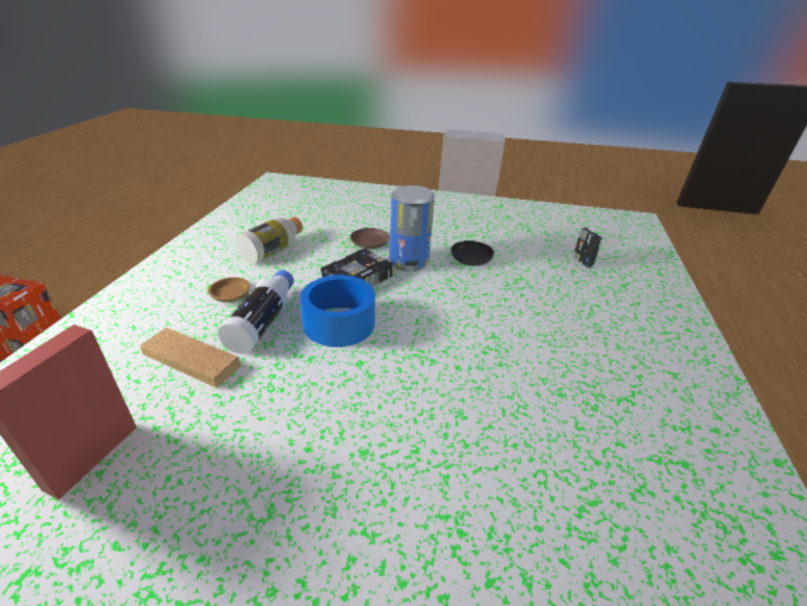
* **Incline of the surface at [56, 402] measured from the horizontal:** 90 degrees
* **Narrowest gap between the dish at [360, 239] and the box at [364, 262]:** 2.9 centimeters
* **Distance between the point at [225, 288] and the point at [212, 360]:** 17.8 centimeters
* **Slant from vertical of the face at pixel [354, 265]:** 90 degrees
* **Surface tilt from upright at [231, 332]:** 1 degree
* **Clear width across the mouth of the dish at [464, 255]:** 6.7 centimeters
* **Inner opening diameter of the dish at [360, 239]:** 6.8 centimeters
